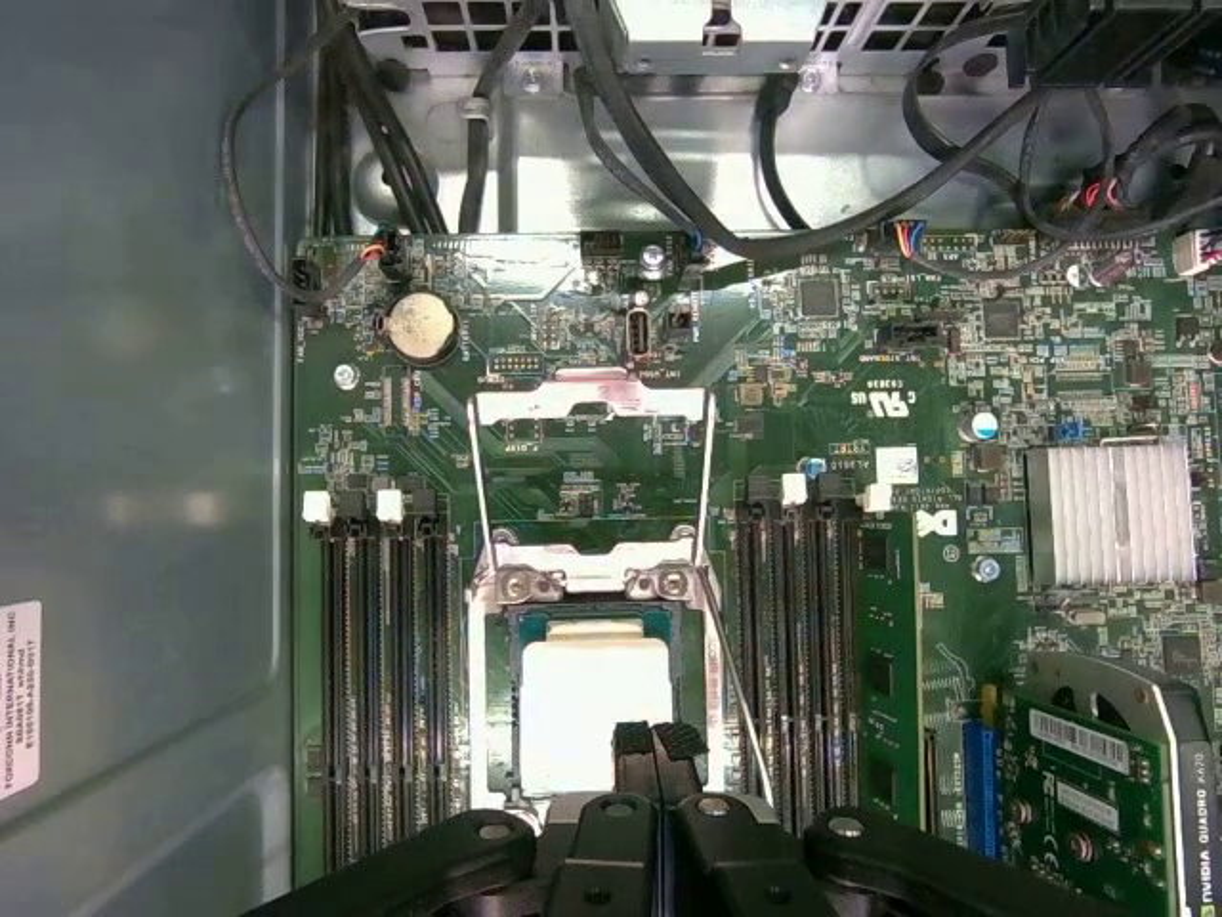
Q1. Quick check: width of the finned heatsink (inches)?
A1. 1.7 inches.

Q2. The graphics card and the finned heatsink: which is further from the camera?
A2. The finned heatsink.

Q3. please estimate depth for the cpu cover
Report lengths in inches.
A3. 8.8 inches.

